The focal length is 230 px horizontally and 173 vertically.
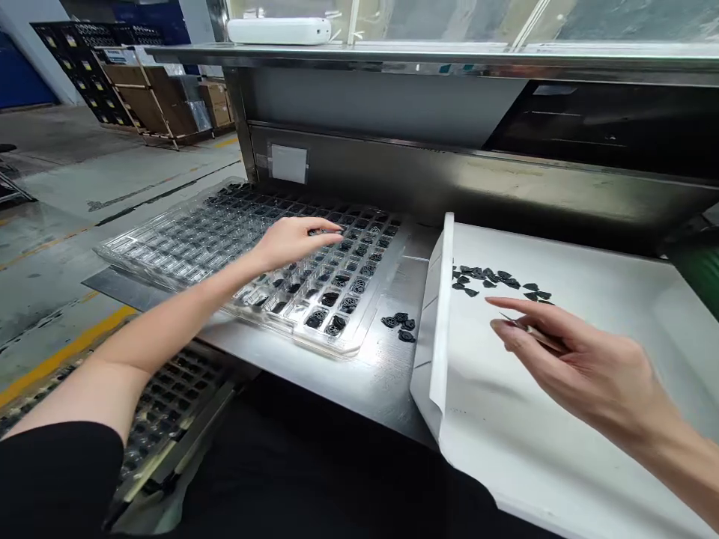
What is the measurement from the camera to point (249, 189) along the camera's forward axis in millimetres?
579

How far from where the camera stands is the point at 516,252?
1.827ft

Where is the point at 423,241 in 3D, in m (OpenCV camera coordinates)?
(0.132, -0.081, 0.554)

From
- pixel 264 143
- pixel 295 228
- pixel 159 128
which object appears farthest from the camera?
pixel 159 128

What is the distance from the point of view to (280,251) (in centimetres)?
29.7

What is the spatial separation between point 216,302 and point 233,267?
6.7 centimetres

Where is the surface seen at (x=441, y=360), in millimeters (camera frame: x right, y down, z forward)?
(80, 124, 270)

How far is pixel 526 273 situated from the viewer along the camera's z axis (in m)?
0.541

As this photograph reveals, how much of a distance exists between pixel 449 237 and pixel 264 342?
373 mm

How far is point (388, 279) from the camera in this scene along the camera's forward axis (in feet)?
1.515

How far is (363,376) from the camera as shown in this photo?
349 mm

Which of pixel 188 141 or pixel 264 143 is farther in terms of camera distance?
pixel 188 141

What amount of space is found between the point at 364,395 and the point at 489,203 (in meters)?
0.515

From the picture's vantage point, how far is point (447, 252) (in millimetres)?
399

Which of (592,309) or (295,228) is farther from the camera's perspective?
(592,309)

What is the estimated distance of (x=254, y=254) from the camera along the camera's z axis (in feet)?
0.939

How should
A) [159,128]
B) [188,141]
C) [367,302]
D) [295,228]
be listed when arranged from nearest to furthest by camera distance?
[295,228] < [367,302] < [159,128] < [188,141]

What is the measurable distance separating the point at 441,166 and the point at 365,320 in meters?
0.456

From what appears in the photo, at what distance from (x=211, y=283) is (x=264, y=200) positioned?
1.285 ft

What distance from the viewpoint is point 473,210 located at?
0.558 metres

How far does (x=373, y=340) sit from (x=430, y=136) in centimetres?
48.0

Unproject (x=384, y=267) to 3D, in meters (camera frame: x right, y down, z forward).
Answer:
(0.043, -0.005, 0.473)
